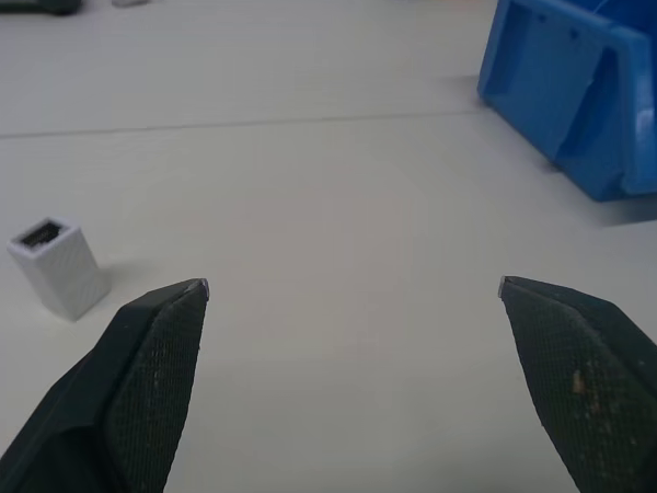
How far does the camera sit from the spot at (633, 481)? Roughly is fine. 6 centimetres
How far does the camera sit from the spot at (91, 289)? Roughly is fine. 19 centimetres
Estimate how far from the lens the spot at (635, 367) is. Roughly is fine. 6 centimetres
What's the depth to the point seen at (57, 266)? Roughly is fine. 17 centimetres
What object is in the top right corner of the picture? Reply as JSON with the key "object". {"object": "blue plastic bin"}
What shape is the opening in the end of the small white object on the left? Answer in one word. Rectangular
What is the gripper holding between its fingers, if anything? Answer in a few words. Nothing, it is empty
